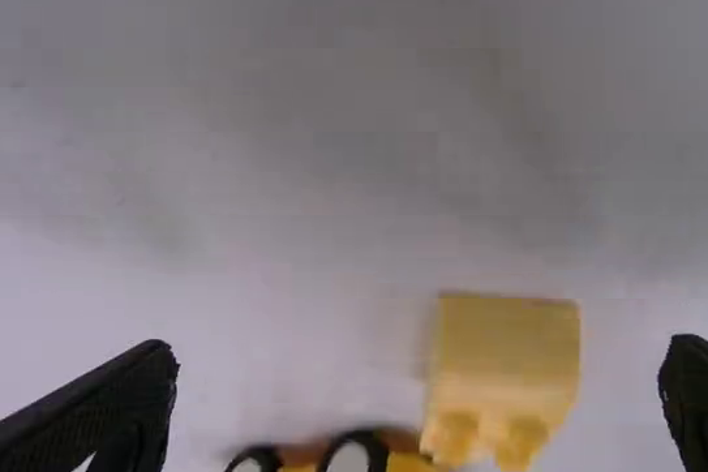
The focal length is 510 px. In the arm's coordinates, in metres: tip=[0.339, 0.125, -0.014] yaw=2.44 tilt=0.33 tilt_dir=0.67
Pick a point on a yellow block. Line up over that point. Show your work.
Yellow block: at (505, 370)
Where the gripper would land: (429, 258)
Offset right in the picture: about 0.017 m
Offset up in the picture: about -0.018 m
Picture right, in the arm's axes = (cos(yaw), sin(yaw)) = (cos(2.44), sin(2.44)) = (-0.764, 0.645)
Picture up, in the arm's axes = (-sin(yaw), cos(yaw)) = (-0.645, -0.764)
Move = offset right * picture right + offset up * picture up = 0.017 * (-0.764, 0.645) + (-0.018) * (-0.645, -0.764) = (-0.001, 0.025) m
Target = tip + move = (0.339, 0.125) + (-0.001, 0.025) = (0.338, 0.150) m
Distance to move = sqrt((-0.001)^2 + 0.025^2) = 0.025 m
Lined up to begin with (within 0.02 m)? 0.025 >= 0.02, so no
